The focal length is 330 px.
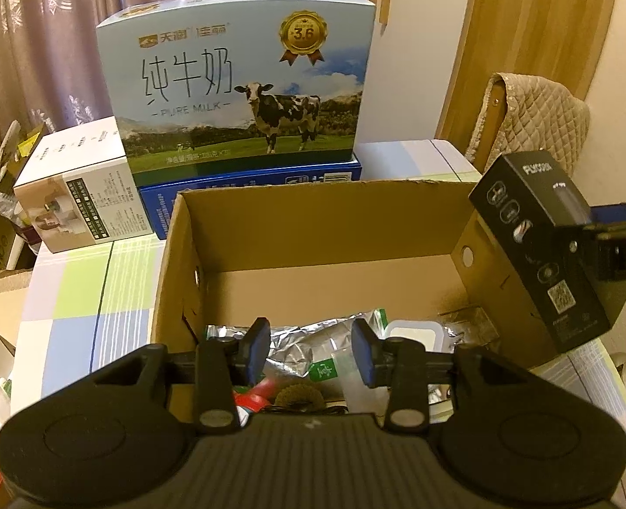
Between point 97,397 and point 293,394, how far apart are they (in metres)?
0.229

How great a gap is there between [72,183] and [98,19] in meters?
1.092

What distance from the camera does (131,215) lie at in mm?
384

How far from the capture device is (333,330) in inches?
12.17

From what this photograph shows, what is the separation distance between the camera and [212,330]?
29.9 cm

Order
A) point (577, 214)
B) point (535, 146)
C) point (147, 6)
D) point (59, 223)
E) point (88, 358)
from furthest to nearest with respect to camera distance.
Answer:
point (535, 146), point (59, 223), point (88, 358), point (147, 6), point (577, 214)

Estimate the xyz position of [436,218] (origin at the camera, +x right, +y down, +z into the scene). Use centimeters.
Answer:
(14.5, -4.1, 36.1)

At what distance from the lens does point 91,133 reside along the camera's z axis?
35.2cm

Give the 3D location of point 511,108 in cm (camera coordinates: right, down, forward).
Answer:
(40.0, -29.2, 52.1)

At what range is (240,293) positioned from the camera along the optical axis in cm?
37.1

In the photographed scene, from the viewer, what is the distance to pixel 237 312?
1.169ft

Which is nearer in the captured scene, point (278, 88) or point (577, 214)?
point (577, 214)

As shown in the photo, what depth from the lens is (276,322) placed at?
0.353 m

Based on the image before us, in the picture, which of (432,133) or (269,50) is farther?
(432,133)

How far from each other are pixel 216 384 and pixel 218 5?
0.300 metres

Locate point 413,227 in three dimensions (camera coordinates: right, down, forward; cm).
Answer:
(11.8, -3.2, 36.8)

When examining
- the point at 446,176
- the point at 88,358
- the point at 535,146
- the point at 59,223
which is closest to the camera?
the point at 88,358

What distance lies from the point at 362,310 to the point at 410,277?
8.2 cm

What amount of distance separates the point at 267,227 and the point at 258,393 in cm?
16.7

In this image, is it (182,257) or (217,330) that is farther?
(217,330)

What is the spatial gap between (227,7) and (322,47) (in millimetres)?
102

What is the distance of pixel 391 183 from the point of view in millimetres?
312

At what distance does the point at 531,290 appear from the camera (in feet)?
0.544
